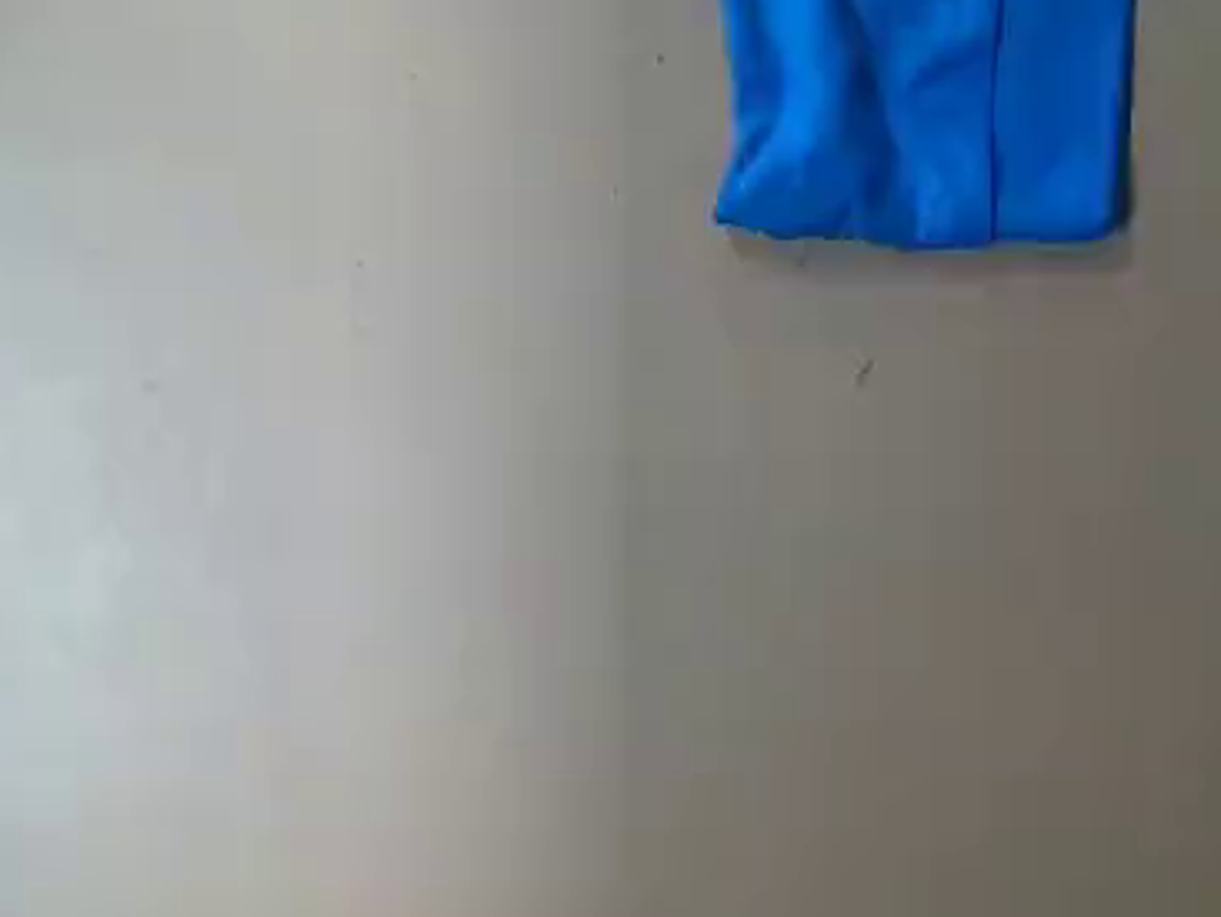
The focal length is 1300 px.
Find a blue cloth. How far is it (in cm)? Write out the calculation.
Position in the image: (929, 18)
Edge pixels: (724, 12), (1131, 2)
Size in the image = √((1131 − 724)² + (12 − 2)²) = 407 px
Real size ≈ 16.6 cm
Distance = focal length × real size / size in the image = 1300 × 16.6 / 407 = 53.0 cm
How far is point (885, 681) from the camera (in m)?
0.604
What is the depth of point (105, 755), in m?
0.622
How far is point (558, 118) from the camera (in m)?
0.546
